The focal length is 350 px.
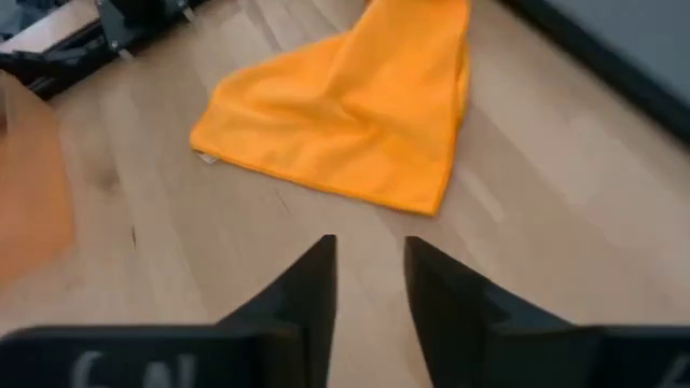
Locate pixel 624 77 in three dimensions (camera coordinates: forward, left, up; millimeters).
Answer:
(303, -246, 104)

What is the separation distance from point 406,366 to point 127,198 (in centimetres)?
34.9

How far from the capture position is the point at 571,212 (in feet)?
0.922

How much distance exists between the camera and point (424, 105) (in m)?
0.330

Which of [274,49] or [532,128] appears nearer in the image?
[532,128]

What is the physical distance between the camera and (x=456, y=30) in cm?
34.6

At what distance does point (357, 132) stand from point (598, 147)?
0.212m

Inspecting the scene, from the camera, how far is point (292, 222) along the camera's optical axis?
0.339m

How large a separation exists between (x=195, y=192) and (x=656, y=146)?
1.410 ft

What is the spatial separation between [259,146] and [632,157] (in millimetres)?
340

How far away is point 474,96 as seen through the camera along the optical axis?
0.338 m

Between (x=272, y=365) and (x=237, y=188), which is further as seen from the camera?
(x=237, y=188)

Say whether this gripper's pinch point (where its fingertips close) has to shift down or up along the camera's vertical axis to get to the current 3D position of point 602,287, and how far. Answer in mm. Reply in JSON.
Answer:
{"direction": "down", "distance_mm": 51}

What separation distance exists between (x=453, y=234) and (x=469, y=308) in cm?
24.4

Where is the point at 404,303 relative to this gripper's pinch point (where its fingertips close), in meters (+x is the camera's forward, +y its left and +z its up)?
(0.179, -0.039, -0.071)

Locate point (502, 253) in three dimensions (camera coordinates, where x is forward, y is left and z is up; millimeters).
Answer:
(283, -128, -48)

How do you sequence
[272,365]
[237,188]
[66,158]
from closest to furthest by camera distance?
[272,365]
[237,188]
[66,158]

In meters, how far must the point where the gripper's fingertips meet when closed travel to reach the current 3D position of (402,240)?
0.203

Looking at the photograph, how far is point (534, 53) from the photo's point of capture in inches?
13.31

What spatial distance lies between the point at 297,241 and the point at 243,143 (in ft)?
0.421

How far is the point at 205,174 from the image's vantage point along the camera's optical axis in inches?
15.14

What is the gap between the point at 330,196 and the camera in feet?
1.111

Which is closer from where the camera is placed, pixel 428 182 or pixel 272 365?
pixel 272 365

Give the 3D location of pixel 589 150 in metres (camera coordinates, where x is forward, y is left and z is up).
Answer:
(0.294, -0.207, 0.038)

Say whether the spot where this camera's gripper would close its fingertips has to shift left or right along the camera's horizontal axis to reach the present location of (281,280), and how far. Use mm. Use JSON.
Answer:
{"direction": "left", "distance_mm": 24}

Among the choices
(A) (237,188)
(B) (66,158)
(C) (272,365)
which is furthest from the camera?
(B) (66,158)

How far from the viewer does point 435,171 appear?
31.3cm
